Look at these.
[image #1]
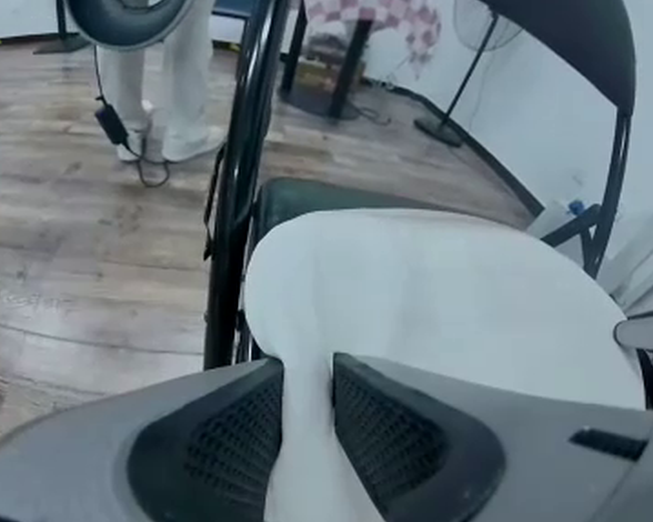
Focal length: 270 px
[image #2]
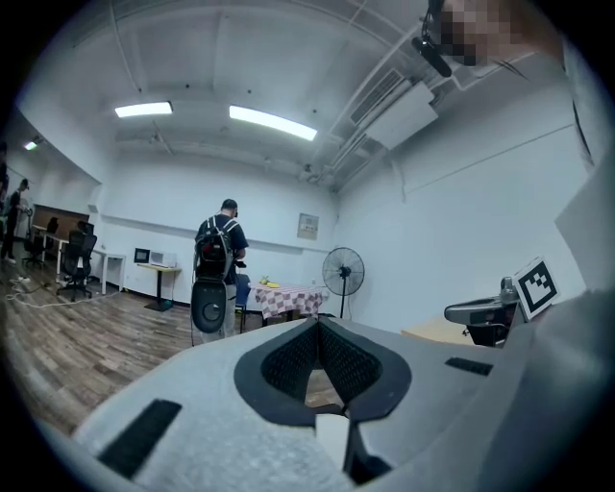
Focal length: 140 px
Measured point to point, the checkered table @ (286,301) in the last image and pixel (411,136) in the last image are 9.3 feet apart.
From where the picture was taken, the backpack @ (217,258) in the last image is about 3.6 feet away.
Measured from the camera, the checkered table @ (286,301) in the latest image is 4.8 feet away.
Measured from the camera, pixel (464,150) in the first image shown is 6.0 feet away.
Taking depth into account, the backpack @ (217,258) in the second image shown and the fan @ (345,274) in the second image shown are 5.9 feet apart.
